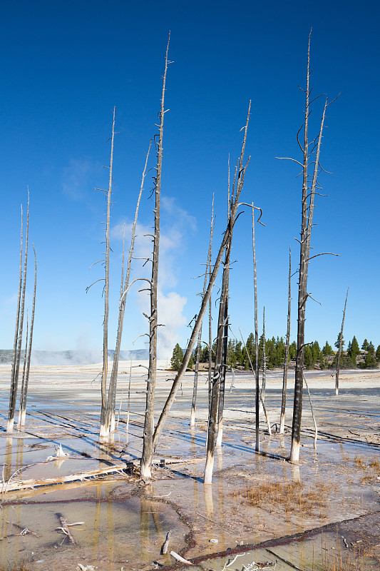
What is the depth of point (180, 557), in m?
6.209
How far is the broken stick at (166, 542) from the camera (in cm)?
655.5
